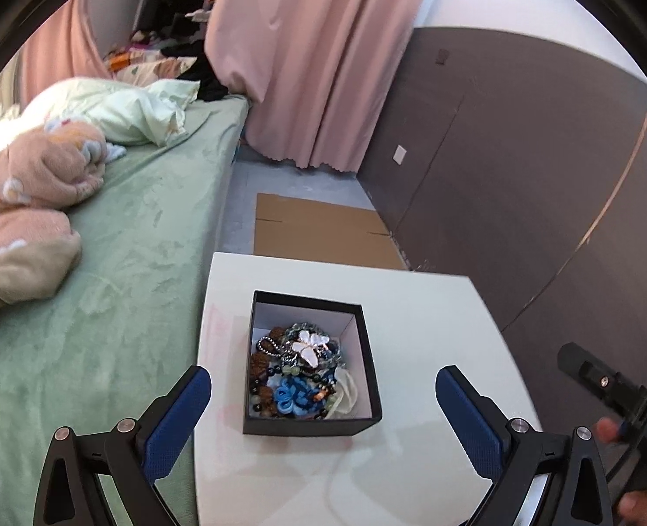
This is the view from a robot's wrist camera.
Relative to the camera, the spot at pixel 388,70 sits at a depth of 48.6 inches.
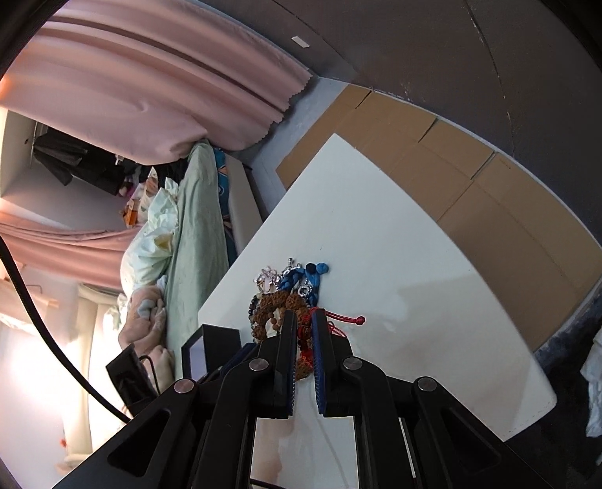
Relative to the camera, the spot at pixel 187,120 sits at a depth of 49.2 inches.
